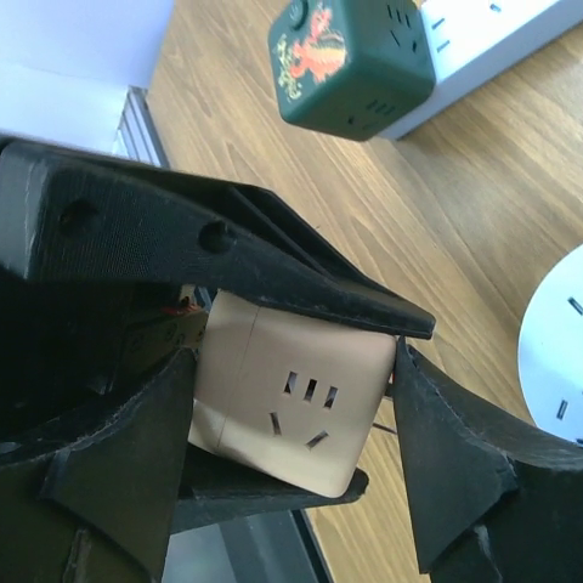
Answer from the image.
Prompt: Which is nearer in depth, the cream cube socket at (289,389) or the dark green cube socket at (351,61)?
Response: the cream cube socket

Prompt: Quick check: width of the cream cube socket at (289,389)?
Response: around 5.3 centimeters

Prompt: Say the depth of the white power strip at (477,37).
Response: around 21.5 centimeters

